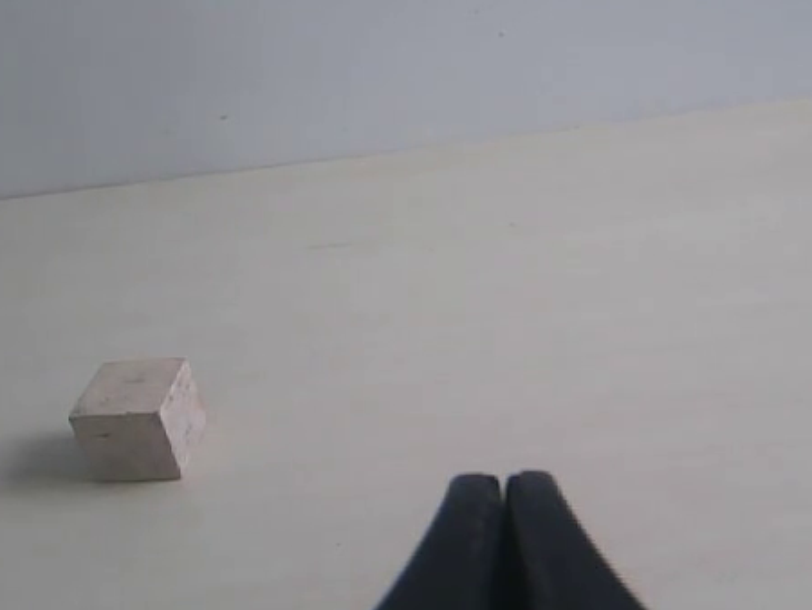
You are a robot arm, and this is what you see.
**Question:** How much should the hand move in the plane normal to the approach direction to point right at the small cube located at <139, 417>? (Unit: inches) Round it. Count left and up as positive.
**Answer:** 6, -4

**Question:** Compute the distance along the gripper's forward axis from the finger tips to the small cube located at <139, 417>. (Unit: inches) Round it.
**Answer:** 9

